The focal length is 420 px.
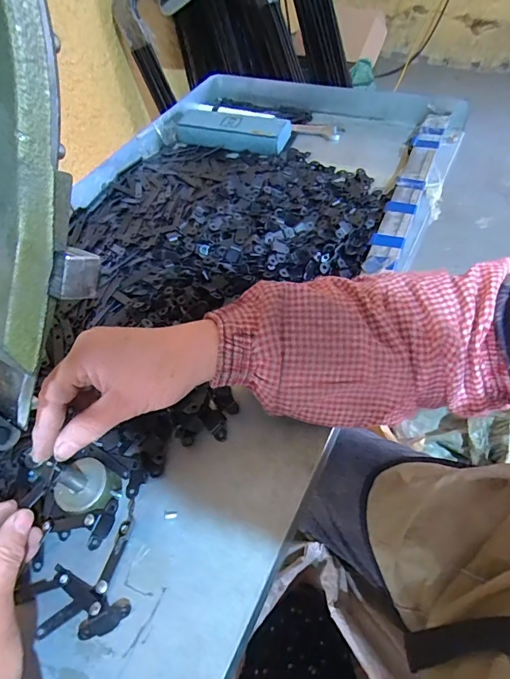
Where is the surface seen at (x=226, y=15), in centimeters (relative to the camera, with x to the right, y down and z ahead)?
(-9.3, -104.2, 132.2)

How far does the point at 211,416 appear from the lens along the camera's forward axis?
34.8 centimetres

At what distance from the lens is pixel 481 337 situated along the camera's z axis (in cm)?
29.6

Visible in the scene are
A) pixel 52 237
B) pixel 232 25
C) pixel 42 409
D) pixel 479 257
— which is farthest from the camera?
pixel 479 257

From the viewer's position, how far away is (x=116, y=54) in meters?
1.282

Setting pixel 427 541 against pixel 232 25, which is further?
pixel 232 25

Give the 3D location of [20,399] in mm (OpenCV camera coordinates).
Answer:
(-127, 32, 226)

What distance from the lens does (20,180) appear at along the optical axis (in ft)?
0.526

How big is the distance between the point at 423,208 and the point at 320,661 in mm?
721

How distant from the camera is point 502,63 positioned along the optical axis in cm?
222.2

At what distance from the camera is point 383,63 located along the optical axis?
7.164 ft

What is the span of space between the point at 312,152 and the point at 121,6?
104.9 cm

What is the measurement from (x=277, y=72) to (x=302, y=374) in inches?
58.96

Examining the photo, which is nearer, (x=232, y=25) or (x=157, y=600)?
(x=157, y=600)

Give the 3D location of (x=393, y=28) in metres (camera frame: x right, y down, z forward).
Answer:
(0.706, -1.589, 2.091)

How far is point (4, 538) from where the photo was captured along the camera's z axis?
0.855ft

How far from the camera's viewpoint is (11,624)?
234 millimetres

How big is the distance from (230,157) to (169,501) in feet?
1.503

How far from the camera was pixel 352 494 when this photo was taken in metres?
0.487

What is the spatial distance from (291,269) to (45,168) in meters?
0.280

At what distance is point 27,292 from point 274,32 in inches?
58.88

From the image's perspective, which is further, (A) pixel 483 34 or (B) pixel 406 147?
(A) pixel 483 34

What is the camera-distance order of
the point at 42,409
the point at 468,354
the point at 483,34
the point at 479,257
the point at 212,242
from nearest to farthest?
the point at 42,409 → the point at 468,354 → the point at 212,242 → the point at 479,257 → the point at 483,34
